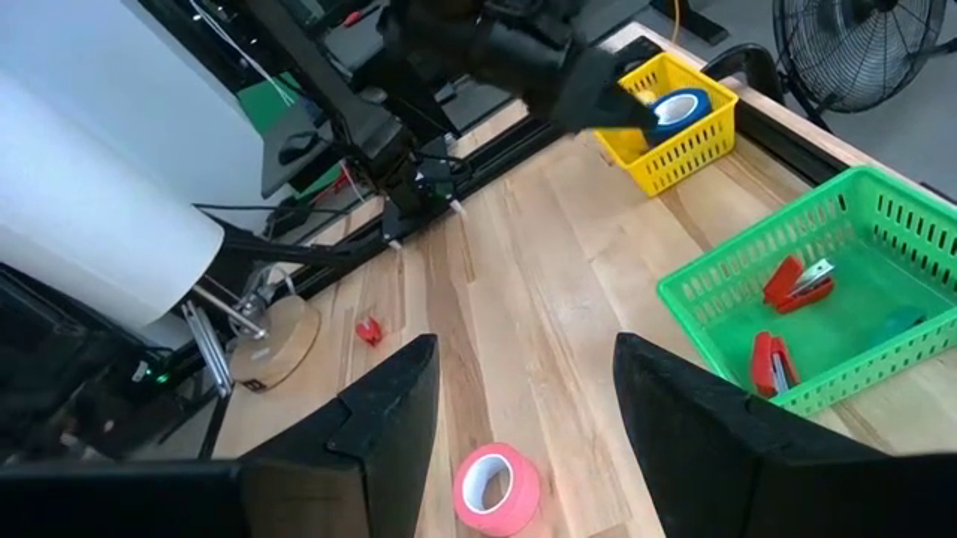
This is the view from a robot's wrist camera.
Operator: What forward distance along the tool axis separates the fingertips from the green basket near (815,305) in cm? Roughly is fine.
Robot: 20
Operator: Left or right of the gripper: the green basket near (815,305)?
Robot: right
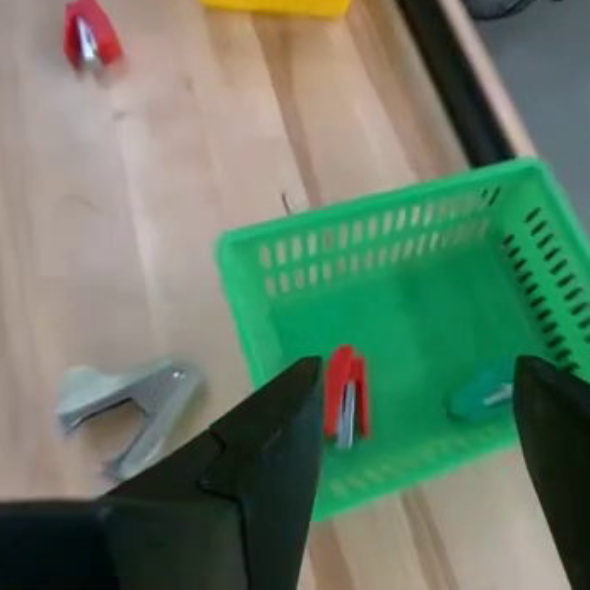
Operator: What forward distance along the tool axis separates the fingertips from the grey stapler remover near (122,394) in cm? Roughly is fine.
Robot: 10
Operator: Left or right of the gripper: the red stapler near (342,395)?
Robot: left
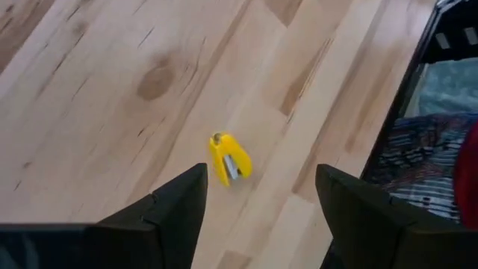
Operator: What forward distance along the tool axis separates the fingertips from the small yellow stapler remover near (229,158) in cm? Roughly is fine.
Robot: 6
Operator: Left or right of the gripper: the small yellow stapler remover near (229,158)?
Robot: left
